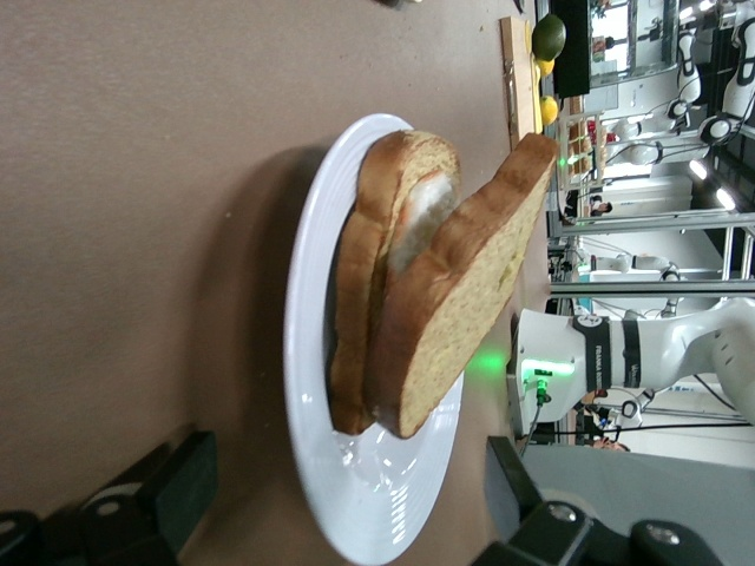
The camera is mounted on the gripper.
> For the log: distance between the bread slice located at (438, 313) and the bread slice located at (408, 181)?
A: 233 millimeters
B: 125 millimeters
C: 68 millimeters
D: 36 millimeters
C
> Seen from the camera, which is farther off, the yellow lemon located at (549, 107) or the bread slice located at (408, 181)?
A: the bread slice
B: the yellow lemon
B
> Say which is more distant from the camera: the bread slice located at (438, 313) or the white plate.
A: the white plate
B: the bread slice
A
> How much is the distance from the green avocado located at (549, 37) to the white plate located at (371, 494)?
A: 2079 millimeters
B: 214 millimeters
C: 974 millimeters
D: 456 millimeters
C
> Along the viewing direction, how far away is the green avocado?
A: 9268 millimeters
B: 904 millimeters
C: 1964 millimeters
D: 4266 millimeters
B
